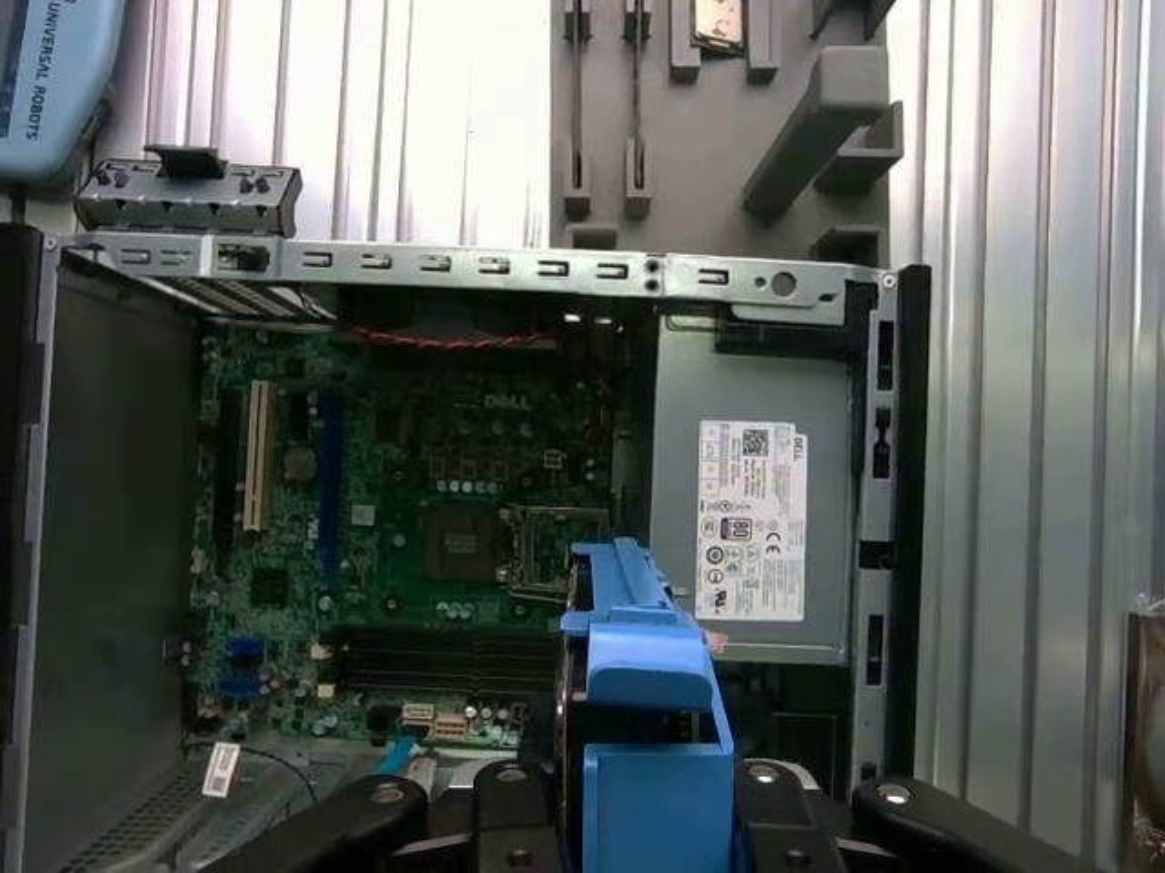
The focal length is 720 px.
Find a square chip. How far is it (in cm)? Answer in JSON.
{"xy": [459, 528], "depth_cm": 41.9}
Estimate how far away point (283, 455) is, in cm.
41.7
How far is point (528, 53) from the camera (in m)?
0.449
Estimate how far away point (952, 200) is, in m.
0.450
